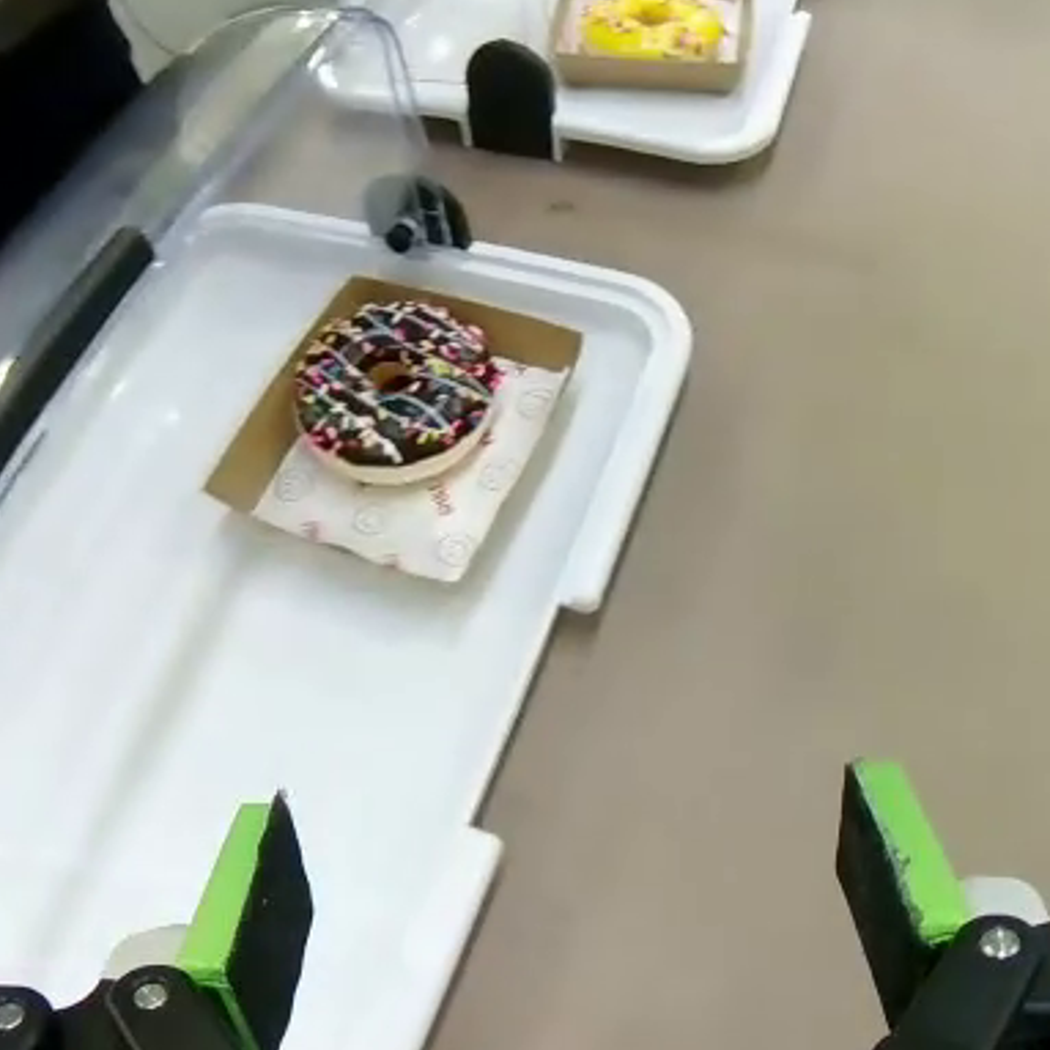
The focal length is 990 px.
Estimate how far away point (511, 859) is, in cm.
37.0
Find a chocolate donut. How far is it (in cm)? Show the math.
Position in the image: (393, 385)
Endpoints: (294, 392), (494, 392)
Apparent size = 494 − 294 = 200 px
Actual size ≈ 9.2 cm
Depth = focal length × actual size / apparent size = 990 × 9.2 / 200 = 45.5 cm
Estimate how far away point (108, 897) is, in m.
0.36
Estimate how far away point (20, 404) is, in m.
0.25
